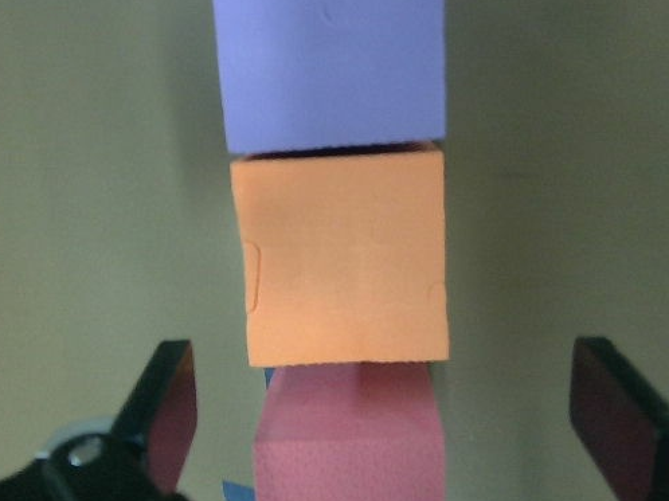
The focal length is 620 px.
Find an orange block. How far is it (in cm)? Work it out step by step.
Position in the image: (343, 233)
Opposite edges: (336, 155), (344, 362)
Size in the image = sqrt((344 - 336)**2 + (362 - 155)**2) = 207 px
Physical size ~ 5.9 cm
Depth = focal length * physical size / size in the image = 620 * 5.9 / 207 = 17.7 cm
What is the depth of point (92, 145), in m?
0.25
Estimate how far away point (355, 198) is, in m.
0.17
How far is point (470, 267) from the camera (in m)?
0.25
